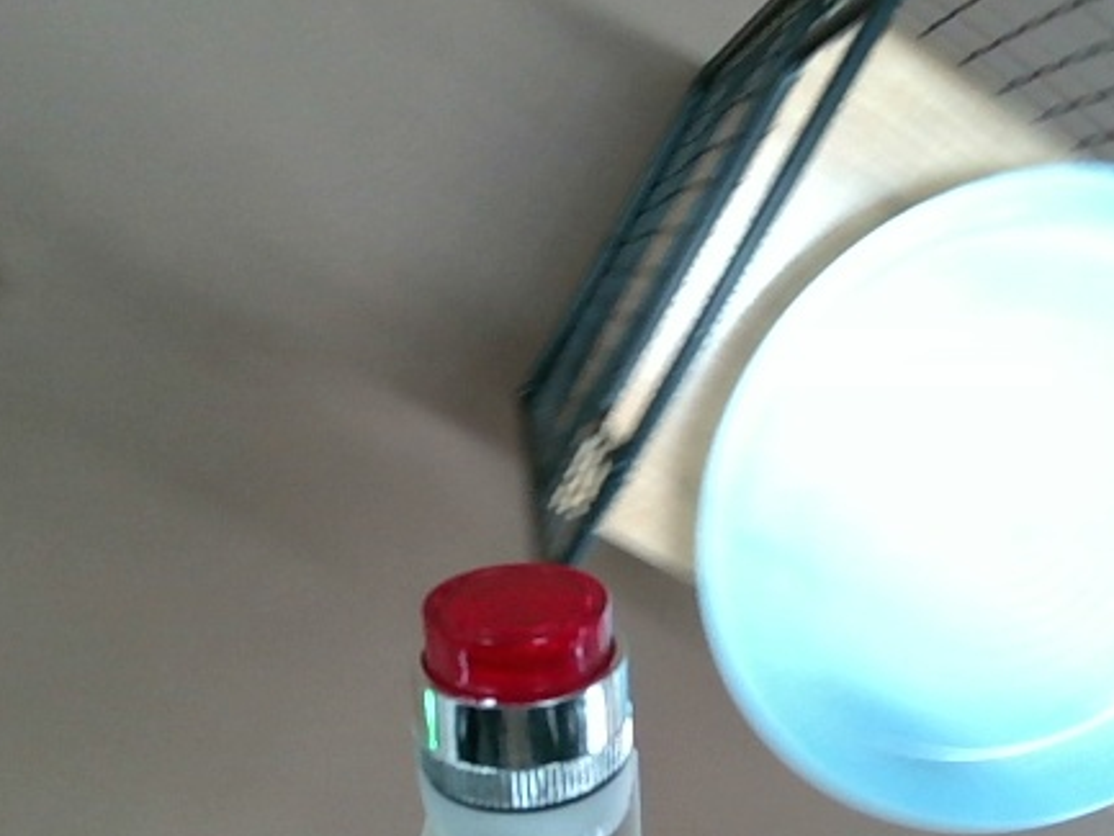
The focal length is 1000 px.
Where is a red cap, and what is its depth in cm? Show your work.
Position in the image: (515, 634)
Edges: (425, 634), (611, 634)
Size in the image = 611 − 425 = 186 px
Real size ≈ 2.2 cm
Distance = focal length × real size ÷ size in the image = 1000 × 2.2 ÷ 186 = 11.8 cm
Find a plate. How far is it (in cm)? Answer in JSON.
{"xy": [1030, 484], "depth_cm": 29.1}
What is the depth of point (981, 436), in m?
0.29
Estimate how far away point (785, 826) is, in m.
0.50
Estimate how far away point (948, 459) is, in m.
0.29
